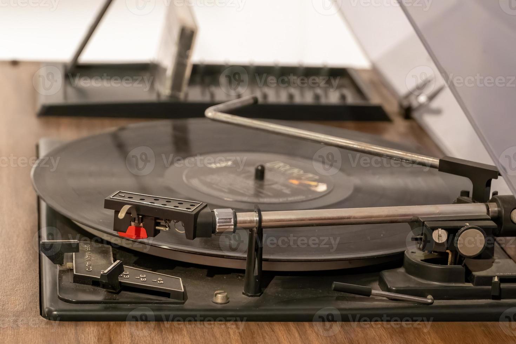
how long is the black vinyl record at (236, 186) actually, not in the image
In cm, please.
31 cm.
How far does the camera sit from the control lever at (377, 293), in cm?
61 cm.
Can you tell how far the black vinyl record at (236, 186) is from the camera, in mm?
754 mm.
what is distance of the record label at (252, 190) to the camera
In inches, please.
30 in.
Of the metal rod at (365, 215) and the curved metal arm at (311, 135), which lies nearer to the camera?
The metal rod.
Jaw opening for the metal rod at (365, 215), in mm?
8 mm.
